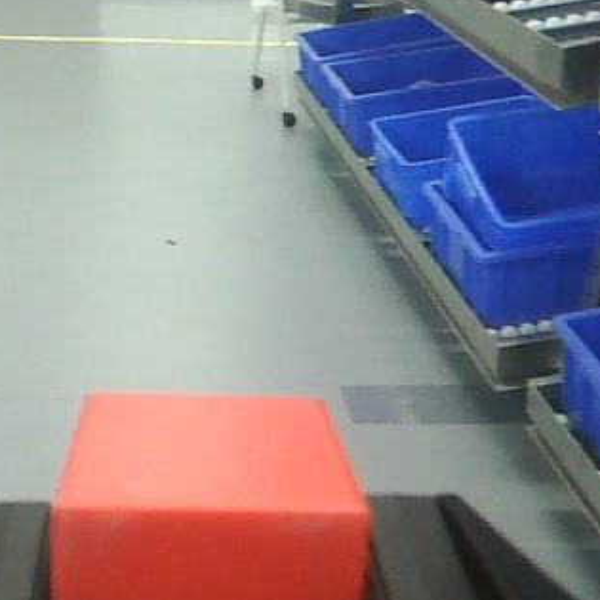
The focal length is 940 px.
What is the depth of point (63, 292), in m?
2.15
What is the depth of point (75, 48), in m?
3.88
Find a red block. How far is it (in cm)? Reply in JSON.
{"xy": [212, 520], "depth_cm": 9.9}
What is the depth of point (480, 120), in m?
1.77
